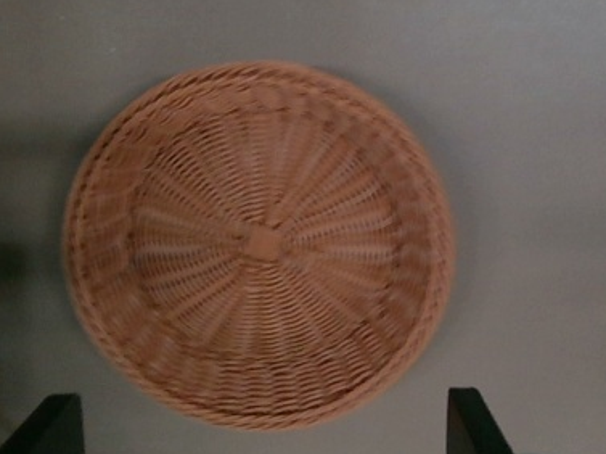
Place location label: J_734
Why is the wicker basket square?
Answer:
The wicker basket isn't square; it is round.
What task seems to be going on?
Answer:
The gripper seems to be positioned over a woven basket, perhaps to pick something up or put something down.
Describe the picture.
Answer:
A round, reddish-brown wicker basket sits empty on a plain grey surface, with two dark gripper fingers at the bottom edge.
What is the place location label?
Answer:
J_734
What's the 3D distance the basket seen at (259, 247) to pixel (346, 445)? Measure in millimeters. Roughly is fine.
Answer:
211
